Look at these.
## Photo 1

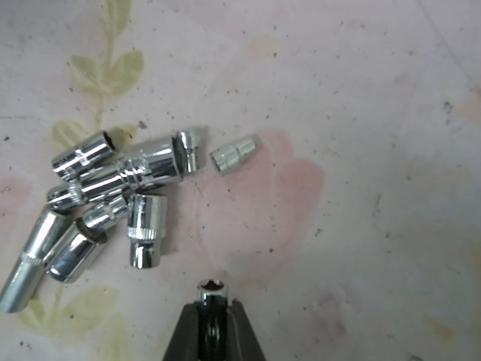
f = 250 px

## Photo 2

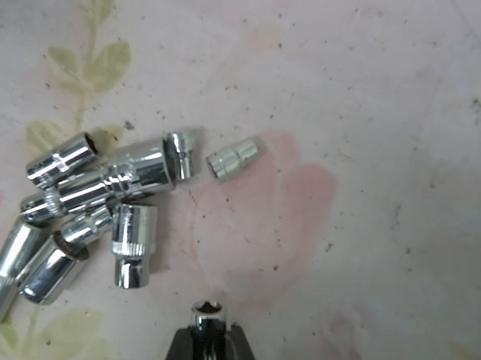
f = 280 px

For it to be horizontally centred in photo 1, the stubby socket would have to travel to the right.
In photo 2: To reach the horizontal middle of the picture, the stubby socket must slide right.
